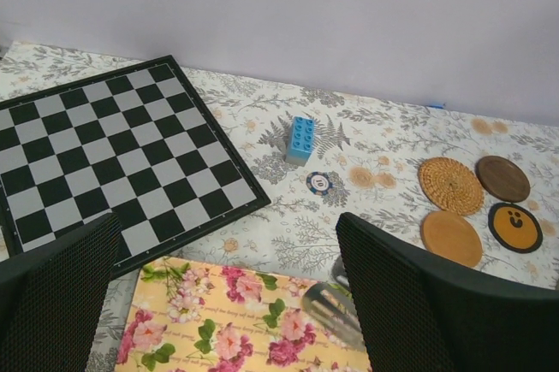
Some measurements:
> Left or right of the claw is the chessboard near (109, 143)?
left
> If the hand keeps moving straight where it points, how far until the fingertips are level with the chessboard near (109, 143)? Answer in m. Leave out the unit.
0.280
> How much distance separates the camera from the small poker chip near (318, 179)? Answer in m. Leave out the unit.
0.558
> Would you say the small poker chip near (318, 179) is left or right of the gripper?
right
